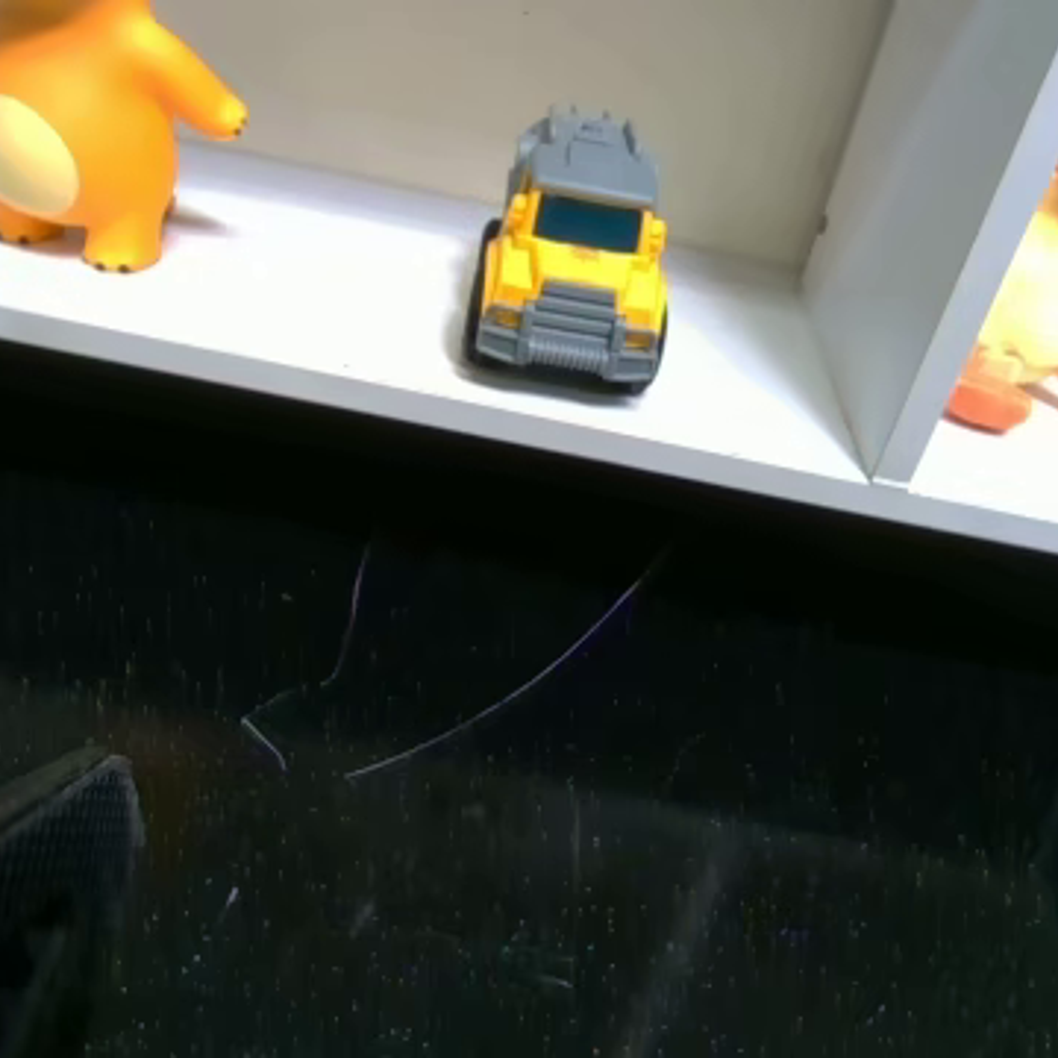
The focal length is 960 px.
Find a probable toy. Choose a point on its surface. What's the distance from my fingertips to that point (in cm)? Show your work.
Where the fingertips would meet: at (537, 884), depth ≈ 9.6 cm
Probable toy: at (565, 318), depth ≈ 28.7 cm
Forward = object depth − fingertip depth = 28.7 − 9.6 = 19.1 cm
Right of the fingertips ≈ 0.9 cm
Down from the fingertips ≈ -10.0 cm
Distance = √(forward² + right² + down²) = √(19.1² + 0.9² + (-10.0)²) = 21.6 cm
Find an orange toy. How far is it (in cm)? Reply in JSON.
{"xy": [89, 77], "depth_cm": 28.9}
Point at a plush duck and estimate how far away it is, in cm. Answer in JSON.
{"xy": [1041, 327], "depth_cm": 35.4}
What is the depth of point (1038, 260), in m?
0.345
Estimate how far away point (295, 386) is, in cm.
29.9
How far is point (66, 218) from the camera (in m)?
0.313
